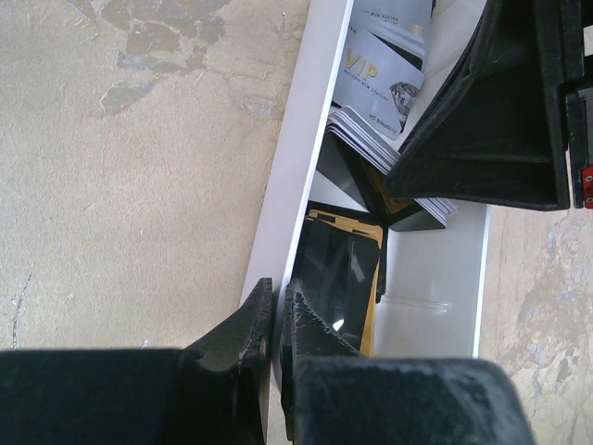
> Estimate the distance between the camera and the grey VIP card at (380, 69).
25.1 cm
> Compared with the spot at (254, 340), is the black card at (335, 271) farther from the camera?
Yes
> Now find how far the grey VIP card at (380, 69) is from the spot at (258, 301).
20.4 cm
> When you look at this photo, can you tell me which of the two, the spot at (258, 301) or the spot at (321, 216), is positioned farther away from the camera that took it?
The spot at (321, 216)
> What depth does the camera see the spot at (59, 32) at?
18.8 cm
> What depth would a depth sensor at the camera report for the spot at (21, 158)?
17.6 cm
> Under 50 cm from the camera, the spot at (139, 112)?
Yes
